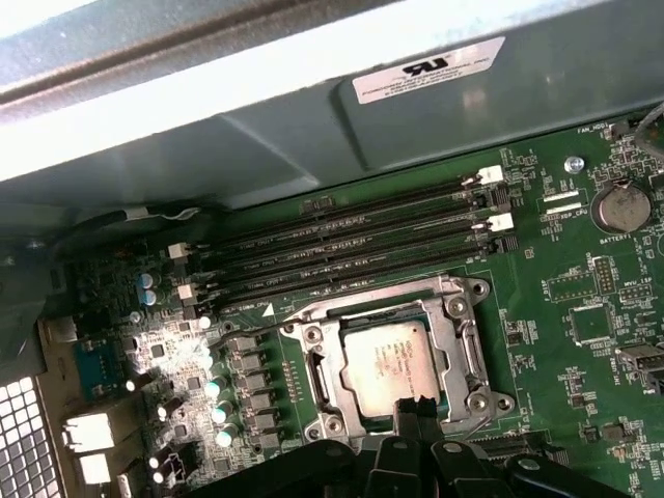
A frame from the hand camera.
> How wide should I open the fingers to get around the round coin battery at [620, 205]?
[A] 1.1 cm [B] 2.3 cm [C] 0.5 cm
B
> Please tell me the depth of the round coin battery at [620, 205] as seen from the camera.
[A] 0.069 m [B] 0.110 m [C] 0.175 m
C
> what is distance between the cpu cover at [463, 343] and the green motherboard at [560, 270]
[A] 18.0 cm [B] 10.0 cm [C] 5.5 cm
C
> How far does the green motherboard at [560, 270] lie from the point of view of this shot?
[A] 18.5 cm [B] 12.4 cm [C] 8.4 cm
A
